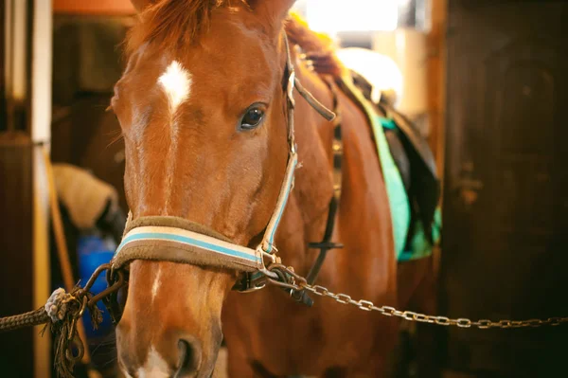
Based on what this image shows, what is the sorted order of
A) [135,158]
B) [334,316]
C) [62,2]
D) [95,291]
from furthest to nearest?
[62,2] → [95,291] → [334,316] → [135,158]

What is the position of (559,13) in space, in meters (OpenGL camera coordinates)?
(1.85, 1.17, -3.27)

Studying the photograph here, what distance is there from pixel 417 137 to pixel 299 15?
1023 mm

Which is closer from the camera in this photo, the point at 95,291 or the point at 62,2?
the point at 95,291

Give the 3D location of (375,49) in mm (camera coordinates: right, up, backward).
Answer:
(778, 1185, -4156)

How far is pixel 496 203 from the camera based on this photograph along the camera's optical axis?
3.49 metres

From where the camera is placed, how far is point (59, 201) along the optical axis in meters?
3.35

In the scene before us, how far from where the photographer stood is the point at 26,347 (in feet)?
8.45

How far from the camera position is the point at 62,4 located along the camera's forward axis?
408 centimetres

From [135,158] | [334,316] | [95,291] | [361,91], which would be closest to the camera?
[135,158]

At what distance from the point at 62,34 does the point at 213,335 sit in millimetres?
3829

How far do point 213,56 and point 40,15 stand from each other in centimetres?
199

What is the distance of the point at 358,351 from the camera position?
1.79 metres

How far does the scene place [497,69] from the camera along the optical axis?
3.40 meters

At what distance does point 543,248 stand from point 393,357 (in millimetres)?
1915

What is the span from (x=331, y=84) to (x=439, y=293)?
228 cm

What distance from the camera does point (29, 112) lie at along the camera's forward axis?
2.60 meters

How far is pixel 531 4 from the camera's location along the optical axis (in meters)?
3.32

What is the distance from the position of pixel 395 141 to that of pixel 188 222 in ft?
4.91

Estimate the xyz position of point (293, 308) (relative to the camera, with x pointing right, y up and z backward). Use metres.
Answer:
(0.03, -0.41, -1.68)

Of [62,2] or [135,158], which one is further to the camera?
[62,2]

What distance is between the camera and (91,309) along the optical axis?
1136 mm

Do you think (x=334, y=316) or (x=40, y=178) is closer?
(x=334, y=316)
